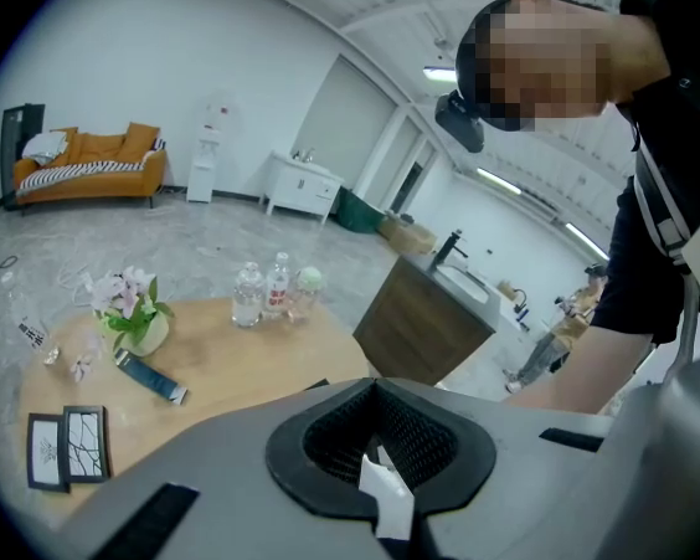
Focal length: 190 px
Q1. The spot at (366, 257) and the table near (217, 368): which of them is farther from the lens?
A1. The spot at (366, 257).

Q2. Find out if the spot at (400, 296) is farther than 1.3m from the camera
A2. No.

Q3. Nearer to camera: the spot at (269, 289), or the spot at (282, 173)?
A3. The spot at (269, 289).

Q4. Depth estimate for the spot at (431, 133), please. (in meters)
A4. 3.58m.

